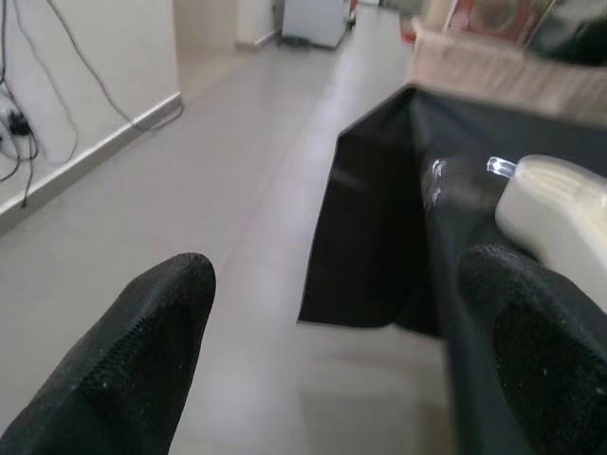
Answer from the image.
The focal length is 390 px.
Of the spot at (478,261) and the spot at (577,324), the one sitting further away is the spot at (478,261).
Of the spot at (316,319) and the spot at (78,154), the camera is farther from the spot at (78,154).
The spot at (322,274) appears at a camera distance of 65.4cm.
